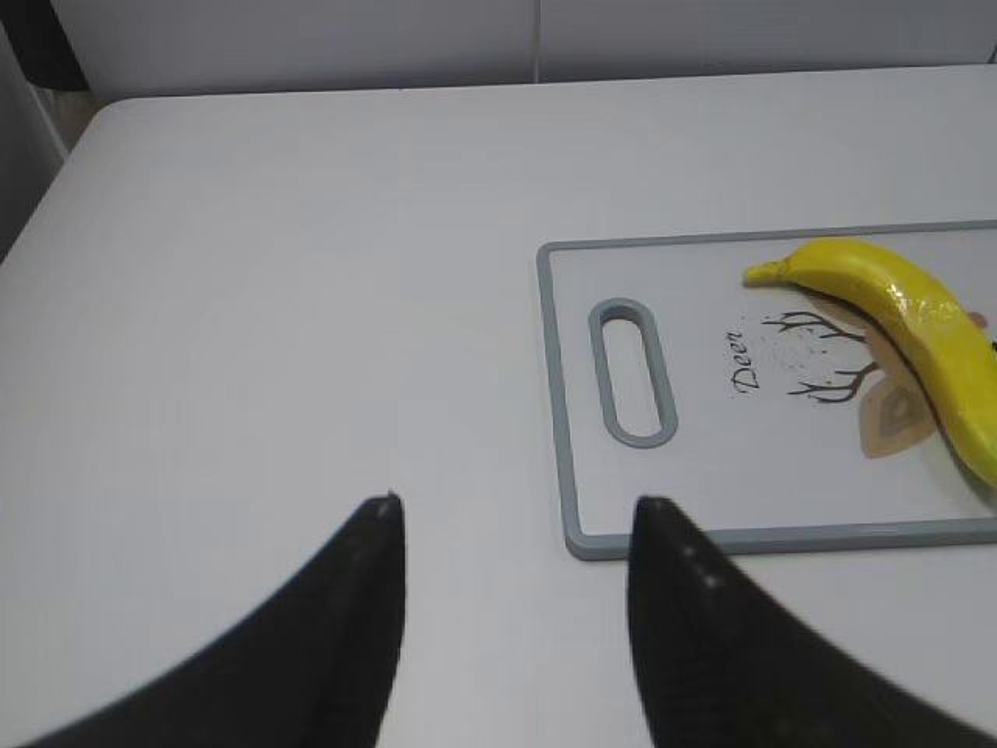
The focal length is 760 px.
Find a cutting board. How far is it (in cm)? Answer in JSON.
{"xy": [759, 405], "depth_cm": 42.3}
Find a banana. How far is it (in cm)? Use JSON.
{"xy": [932, 331], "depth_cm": 41.7}
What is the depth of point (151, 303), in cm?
50.5
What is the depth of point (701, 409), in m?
0.423
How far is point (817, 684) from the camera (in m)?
0.071
